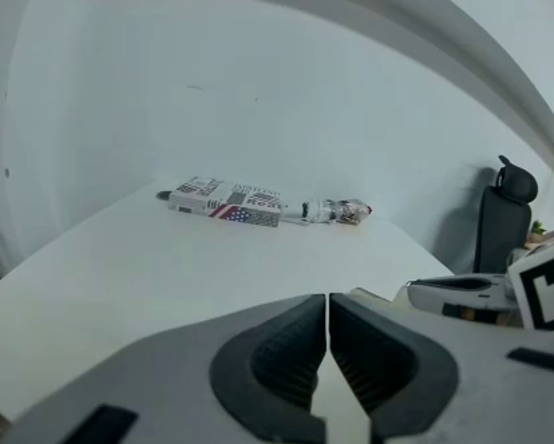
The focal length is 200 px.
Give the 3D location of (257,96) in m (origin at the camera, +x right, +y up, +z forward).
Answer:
(-0.066, 0.339, 0.496)

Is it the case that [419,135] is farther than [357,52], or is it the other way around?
[419,135]

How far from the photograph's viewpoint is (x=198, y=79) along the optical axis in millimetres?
473

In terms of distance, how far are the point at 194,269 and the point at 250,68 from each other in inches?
19.93

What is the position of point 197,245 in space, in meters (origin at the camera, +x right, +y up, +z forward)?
(-0.142, -0.043, 0.365)

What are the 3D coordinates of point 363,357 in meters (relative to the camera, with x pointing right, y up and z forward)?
(0.035, -0.062, 0.077)

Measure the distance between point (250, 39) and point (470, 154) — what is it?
0.91 meters

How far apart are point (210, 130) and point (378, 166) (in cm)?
52.7

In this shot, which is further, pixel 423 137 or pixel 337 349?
pixel 423 137

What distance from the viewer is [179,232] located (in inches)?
15.28

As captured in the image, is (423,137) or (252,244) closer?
(252,244)

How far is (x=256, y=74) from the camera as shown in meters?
0.47

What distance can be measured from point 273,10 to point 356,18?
24.7 centimetres

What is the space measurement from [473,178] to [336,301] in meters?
0.96

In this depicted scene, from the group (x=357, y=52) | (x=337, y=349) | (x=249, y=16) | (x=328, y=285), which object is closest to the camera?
(x=337, y=349)

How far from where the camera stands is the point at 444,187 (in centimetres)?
61.4

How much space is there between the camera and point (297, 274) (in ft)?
1.12

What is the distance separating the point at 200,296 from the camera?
0.27 m

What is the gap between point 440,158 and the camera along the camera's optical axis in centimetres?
56.1

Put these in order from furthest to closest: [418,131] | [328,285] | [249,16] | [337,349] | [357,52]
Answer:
[418,131] > [357,52] > [249,16] > [328,285] > [337,349]

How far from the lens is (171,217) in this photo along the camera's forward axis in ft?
1.40

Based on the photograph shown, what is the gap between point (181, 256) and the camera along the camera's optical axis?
329mm

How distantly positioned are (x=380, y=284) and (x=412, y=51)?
0.70 m
